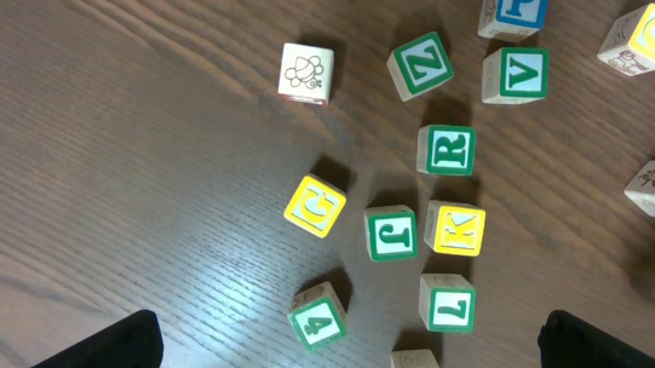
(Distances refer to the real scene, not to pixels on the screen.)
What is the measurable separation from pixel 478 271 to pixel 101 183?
273mm

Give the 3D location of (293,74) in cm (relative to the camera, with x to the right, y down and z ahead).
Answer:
(-2.0, -6.6, 24.0)

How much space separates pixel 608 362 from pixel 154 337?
9.7 cm

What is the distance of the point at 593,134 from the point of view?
0.267 m

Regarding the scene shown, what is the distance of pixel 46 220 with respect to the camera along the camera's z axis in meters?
0.281

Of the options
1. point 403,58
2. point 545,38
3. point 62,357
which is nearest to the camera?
point 62,357

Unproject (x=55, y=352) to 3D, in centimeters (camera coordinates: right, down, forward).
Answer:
(-19.6, 12.2, 28.7)

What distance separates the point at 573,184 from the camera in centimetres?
27.0

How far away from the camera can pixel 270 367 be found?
28.4 centimetres

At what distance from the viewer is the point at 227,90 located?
0.272m

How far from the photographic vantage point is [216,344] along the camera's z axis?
0.932ft

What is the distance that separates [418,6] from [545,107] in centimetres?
11.2

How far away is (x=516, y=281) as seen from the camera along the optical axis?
27.7 cm

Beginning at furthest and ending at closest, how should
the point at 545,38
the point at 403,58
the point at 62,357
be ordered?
the point at 545,38 > the point at 403,58 > the point at 62,357

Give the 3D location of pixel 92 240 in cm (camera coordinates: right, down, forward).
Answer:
(-16.4, 4.0, 28.1)

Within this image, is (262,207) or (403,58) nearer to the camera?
(403,58)

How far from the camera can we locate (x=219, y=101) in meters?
0.273

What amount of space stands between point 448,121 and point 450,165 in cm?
4.3

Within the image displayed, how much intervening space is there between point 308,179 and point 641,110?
0.785 feet

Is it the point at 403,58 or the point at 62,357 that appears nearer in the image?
the point at 62,357

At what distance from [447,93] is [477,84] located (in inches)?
0.87

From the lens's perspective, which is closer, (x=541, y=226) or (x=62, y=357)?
(x=62, y=357)

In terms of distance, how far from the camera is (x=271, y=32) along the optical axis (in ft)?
0.882
